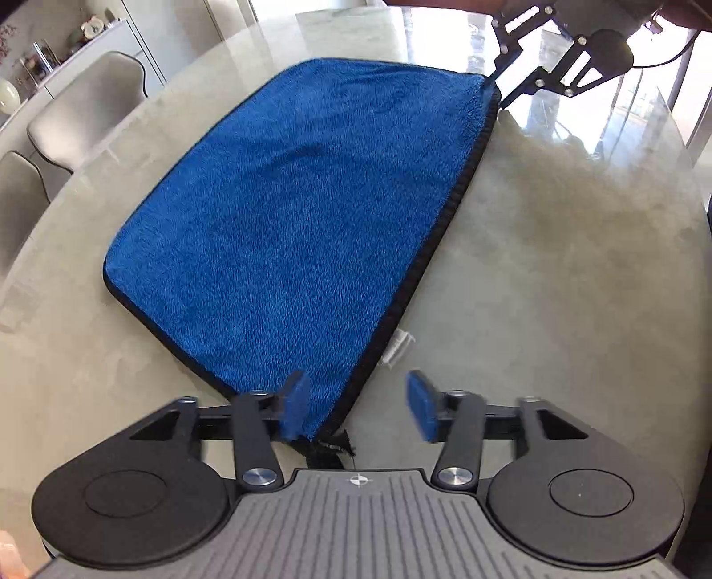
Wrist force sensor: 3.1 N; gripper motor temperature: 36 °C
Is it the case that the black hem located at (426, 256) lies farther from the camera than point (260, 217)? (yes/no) No
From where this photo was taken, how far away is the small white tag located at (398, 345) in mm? 178 millimetres
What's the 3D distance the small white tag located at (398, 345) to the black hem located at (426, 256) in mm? 57 millimetres
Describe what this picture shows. A blue cloth with black edging lies on a pale, shiny table, with one gripper in the foreground and another at the far corner of the cloth.
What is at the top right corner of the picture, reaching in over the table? It is a dark robotic gripper with openwork fingers.
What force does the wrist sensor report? 3.1 N
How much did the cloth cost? I can't tell the cloth's price from the photo.
